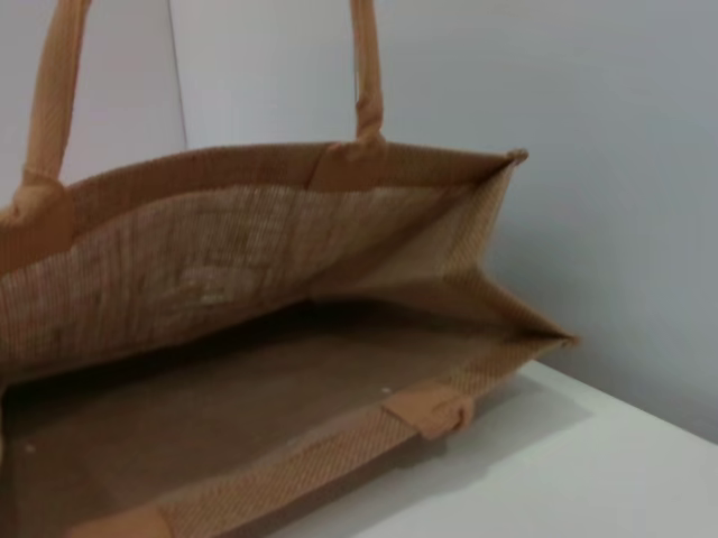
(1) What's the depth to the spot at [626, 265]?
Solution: 17.3 inches
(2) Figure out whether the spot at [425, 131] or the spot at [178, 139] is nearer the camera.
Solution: the spot at [425, 131]
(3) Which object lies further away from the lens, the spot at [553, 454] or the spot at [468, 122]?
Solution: the spot at [468, 122]
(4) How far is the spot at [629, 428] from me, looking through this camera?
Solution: 15.4 inches
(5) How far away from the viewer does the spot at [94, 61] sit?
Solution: 34.5 inches
